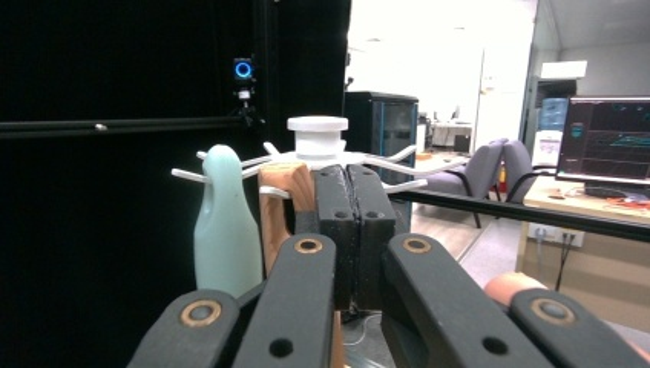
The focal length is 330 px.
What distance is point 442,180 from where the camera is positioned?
3.199 metres

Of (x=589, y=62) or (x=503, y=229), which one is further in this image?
(x=589, y=62)

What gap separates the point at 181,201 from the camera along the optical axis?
1.221 m

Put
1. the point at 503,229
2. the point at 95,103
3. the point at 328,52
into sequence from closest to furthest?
the point at 95,103
the point at 328,52
the point at 503,229

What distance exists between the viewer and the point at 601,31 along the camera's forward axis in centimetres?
388.4

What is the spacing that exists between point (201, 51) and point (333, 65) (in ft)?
1.594

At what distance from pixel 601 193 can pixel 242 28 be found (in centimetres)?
157.1

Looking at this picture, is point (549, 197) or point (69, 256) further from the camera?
point (549, 197)

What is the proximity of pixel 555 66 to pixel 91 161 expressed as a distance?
4584mm

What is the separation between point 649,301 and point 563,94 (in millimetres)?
3406

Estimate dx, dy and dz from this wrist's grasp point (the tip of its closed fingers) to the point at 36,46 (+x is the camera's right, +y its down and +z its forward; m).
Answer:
(-0.725, -0.347, 0.712)

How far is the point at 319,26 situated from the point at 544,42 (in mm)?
4096

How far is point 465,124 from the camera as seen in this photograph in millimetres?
4579

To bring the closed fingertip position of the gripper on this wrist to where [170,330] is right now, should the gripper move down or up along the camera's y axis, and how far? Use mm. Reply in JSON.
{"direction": "down", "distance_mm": 17}

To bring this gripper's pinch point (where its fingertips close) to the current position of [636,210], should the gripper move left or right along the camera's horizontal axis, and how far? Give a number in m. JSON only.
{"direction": "right", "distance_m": 1.054}

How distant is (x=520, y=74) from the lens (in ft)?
13.106

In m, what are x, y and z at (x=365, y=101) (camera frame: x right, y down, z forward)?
(0.179, -0.350, 1.429)

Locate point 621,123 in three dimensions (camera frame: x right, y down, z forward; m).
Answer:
(1.217, -0.246, 1.352)

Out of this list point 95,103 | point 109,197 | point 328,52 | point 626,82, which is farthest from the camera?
point 626,82

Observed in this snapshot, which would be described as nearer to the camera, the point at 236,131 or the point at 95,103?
the point at 95,103

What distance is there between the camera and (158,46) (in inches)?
42.18

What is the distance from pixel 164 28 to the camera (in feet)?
3.540

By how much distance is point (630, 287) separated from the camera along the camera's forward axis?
3.847 ft

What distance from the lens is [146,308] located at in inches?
46.49

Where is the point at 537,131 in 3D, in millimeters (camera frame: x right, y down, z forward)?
(2509, -617, 3890)

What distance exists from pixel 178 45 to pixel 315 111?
54.2 centimetres

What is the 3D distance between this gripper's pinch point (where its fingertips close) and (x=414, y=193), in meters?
1.075
